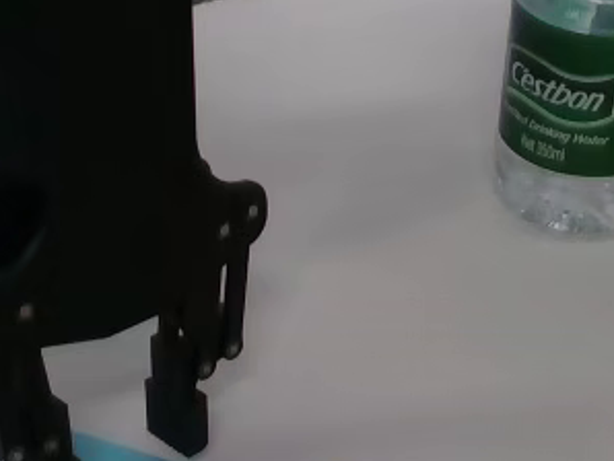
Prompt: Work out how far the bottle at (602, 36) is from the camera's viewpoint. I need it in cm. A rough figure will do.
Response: 39

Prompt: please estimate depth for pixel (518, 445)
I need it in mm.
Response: 366

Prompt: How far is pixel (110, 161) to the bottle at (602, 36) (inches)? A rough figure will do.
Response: 7

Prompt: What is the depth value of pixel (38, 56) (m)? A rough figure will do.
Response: 0.26

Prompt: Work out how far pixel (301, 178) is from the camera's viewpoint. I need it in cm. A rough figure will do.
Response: 47

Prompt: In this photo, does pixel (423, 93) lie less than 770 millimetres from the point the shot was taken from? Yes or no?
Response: Yes

